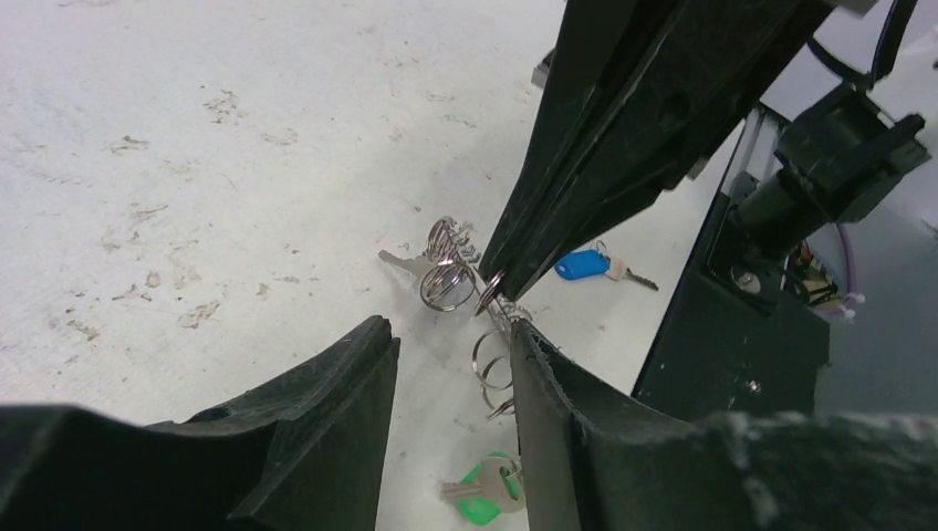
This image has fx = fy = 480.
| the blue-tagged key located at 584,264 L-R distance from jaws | 9 centimeters right |
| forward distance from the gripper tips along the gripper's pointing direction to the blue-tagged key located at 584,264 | 15 centimeters |
